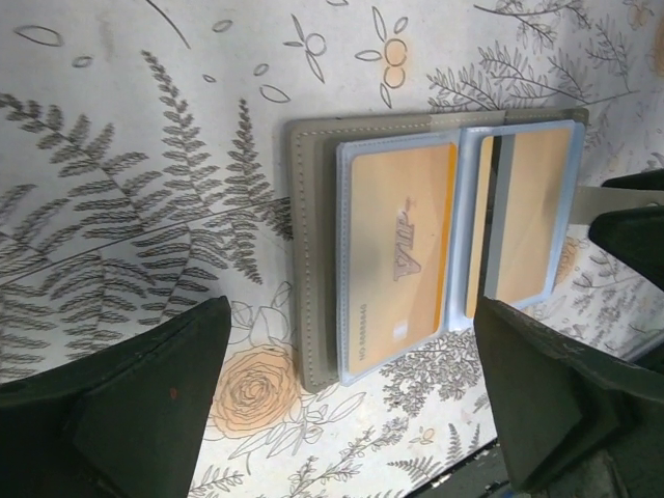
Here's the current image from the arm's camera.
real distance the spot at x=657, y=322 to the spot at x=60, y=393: 43.3 centimetres
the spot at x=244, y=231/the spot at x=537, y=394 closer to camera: the spot at x=537, y=394
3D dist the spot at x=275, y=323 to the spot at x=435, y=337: 8.0 centimetres
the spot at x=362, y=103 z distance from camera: 15.7 centimetres
